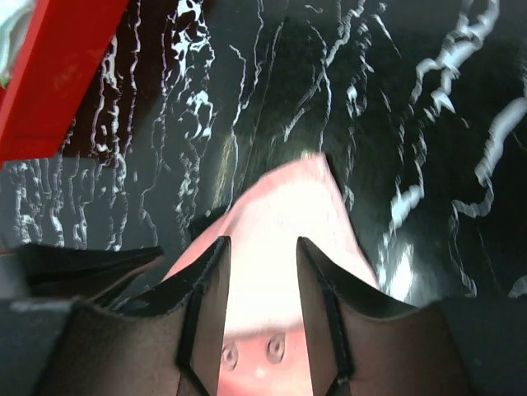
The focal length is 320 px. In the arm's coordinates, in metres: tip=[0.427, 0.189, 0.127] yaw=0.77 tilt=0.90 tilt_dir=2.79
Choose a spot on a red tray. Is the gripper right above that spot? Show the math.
Red tray: at (70, 33)
Going straight down, the gripper lands at: (332, 215)
Error right in the picture ≈ -0.226 m
Error up in the picture ≈ 0.159 m
Picture right, in the arm's axes = (cos(yaw), sin(yaw)) = (cos(0.77), sin(0.77)) = (0.718, 0.696)
Picture up, in the arm's axes = (-sin(yaw), cos(yaw)) = (-0.696, 0.718)
Move = error right * picture right + error up * picture up = -0.226 * (0.718, 0.696) + 0.159 * (-0.696, 0.718) = (-0.273, -0.043) m
Goal = tip + move = (0.427, 0.189) + (-0.273, -0.043) = (0.154, 0.146) m
Distance to move = sqrt((-0.273)^2 + (-0.043)^2) = 0.276 m
Lined up (within 0.02 m)? 0.276 >= 0.02, so no
